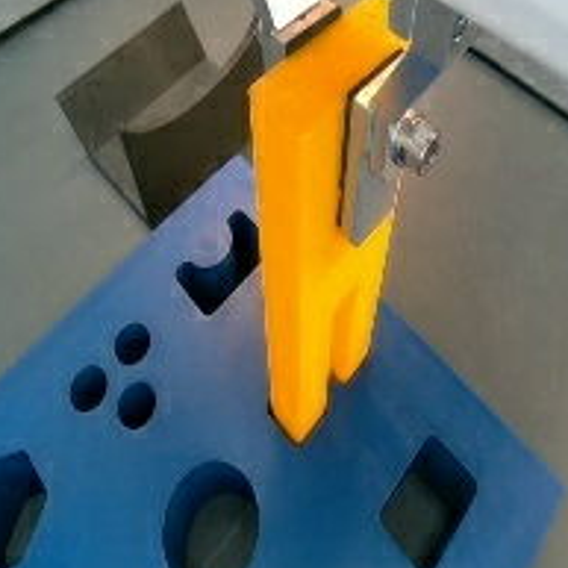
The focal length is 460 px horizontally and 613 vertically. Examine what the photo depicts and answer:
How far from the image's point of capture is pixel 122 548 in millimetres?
204

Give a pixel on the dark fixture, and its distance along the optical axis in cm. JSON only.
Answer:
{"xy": [148, 104], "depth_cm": 38.1}

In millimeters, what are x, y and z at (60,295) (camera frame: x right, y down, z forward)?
(-150, 6, 315)

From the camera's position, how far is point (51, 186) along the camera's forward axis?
0.355 m

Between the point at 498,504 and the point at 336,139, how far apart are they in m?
0.161

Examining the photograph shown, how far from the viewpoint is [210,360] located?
24.0cm

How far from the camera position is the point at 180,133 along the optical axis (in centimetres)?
31.2

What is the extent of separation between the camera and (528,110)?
38.3cm

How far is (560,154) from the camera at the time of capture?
1.187ft

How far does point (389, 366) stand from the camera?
9.32 inches

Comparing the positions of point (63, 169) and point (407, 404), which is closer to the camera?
point (407, 404)

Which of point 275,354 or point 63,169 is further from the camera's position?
point 63,169

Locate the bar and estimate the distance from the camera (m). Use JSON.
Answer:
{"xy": [313, 239], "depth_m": 0.135}

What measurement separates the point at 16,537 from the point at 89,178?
0.195 m

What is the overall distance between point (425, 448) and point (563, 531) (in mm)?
92

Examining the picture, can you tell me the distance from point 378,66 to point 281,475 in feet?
0.485

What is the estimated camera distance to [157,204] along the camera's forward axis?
32.8 cm

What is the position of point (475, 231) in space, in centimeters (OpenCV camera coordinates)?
(14.1, -2.9, 33.2)
